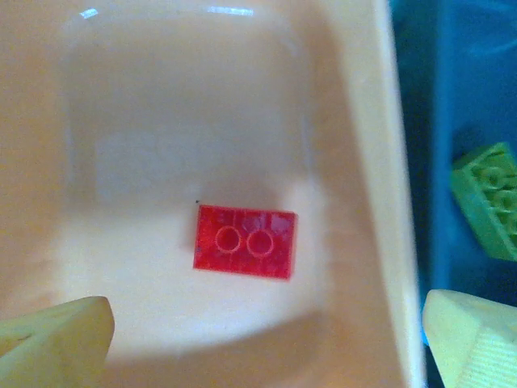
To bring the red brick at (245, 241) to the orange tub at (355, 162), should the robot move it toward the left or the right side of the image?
right
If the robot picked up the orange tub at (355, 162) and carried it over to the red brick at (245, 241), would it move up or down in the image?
down
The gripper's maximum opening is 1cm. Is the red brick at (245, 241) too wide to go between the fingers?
yes
